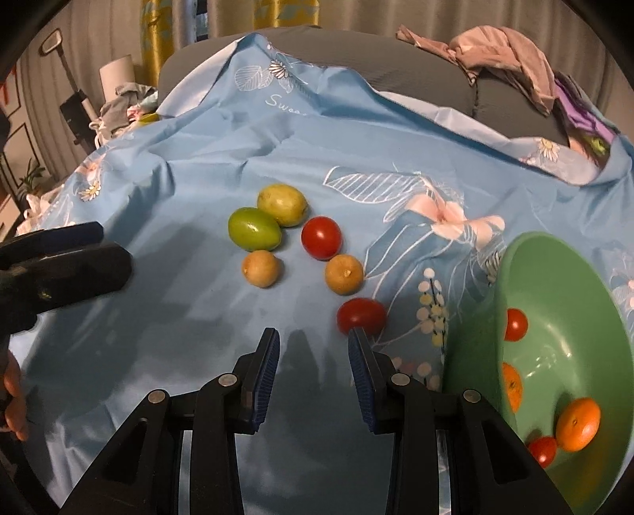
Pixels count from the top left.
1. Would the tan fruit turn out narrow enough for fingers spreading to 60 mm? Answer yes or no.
Yes.
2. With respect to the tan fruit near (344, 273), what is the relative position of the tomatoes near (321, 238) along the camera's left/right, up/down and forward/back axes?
Left 14 mm, up 25 mm, forward 17 mm.
